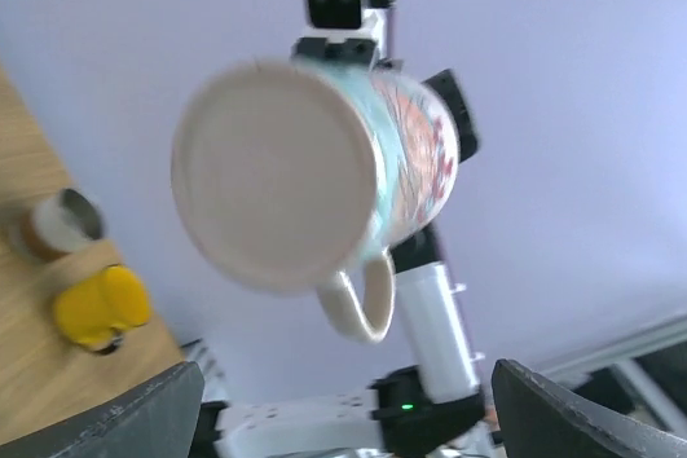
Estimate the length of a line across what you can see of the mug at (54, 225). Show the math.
Physical size ≈ 6.9 cm
Edges: (42, 200), (68, 252)
Size in pixels = sqrt((68 - 42)^2 + (252 - 200)^2) = 58 px
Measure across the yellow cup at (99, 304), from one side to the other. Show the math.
Physical size ≈ 9.2 cm
Edges: (86, 279), (121, 343)
Size in pixels = sqrt((121 - 86)^2 + (343 - 279)^2) = 73 px
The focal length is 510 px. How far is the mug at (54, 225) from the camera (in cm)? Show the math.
Distance from the camera = focal length * physical size / size in pixels = 510 * 6.9 / 58 = 60.7 cm
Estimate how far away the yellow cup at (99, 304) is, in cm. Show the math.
Distance from the camera = focal length * physical size / size in pixels = 510 * 9.2 / 73 = 64.3 cm
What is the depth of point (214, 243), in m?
0.176
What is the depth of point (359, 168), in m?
0.156
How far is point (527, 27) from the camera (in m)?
0.715
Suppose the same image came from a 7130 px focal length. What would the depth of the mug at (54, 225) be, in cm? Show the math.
Distance from the camera = focal length * physical size / size in pixels = 7130 * 6.9 / 58 = 848.2 cm
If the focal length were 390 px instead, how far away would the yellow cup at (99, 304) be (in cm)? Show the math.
Distance from the camera = focal length * physical size / size in pixels = 390 * 9.2 / 73 = 49.2 cm
